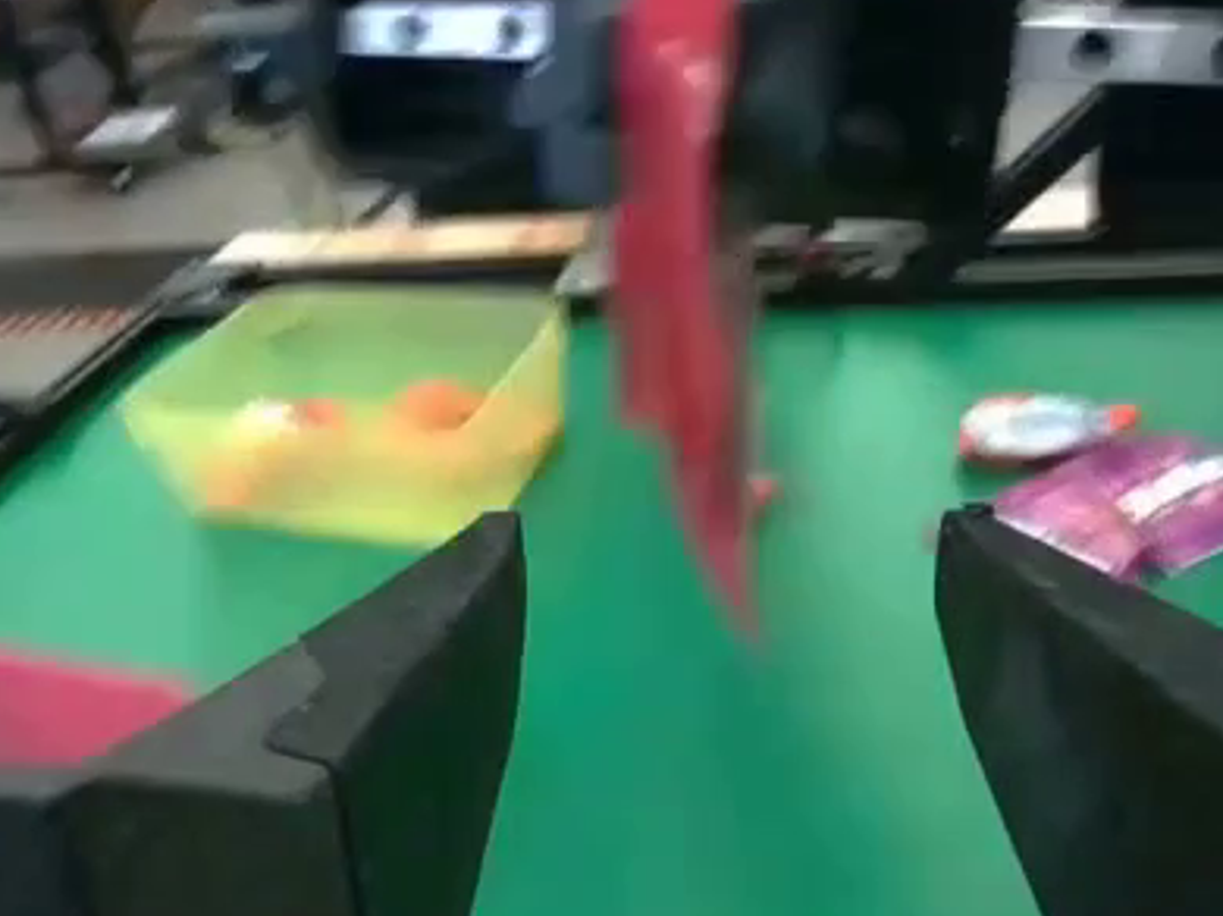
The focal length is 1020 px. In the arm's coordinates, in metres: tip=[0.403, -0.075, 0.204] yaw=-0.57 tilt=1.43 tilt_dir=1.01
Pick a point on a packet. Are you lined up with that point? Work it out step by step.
Packet: pixel (682, 211)
Where the gripper would land if it went straight down: below the picture
Error right in the picture ≈ -0.004 m
Error up in the picture ≈ 0.006 m
Picture right, in the arm's axes = (cos(yaw), sin(yaw)) = (cos(-0.57), sin(-0.57)) = (0.842, -0.540)
Picture up, in the arm's axes = (-sin(yaw), cos(yaw)) = (0.540, 0.842)
Move = error right × picture right + error up × picture up = -0.004 × (0.842, -0.540) + 0.006 × (0.540, 0.842) = (0.000, 0.007) m
Goal = tip + move = (0.403, -0.075) + (0.000, 0.007) = (0.403, -0.068) m
Distance to move = √(0.000² + 0.007²) = 0.007 m
Lined up (within 0.02 m)? 0.007 < 0.02, so yes
